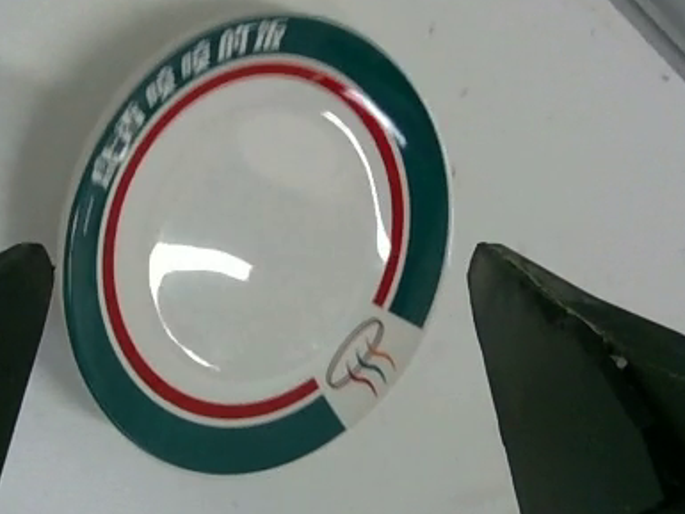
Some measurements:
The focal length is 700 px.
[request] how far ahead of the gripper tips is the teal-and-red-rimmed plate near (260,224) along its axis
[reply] 100 millimetres forward.
